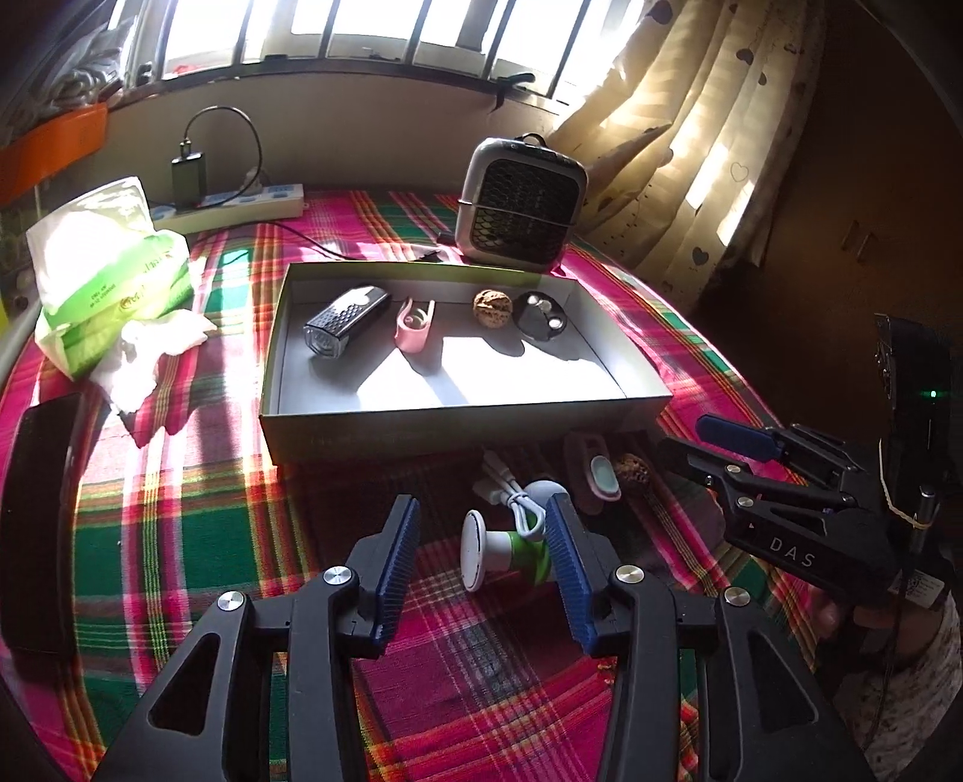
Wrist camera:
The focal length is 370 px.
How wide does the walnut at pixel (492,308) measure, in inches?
1.2

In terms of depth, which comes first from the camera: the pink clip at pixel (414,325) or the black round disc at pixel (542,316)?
pink clip

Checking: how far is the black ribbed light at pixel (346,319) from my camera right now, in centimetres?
20.9

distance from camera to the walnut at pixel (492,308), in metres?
0.260

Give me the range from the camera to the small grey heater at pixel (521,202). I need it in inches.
12.3

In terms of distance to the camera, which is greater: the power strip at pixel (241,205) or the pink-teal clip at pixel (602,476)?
power strip

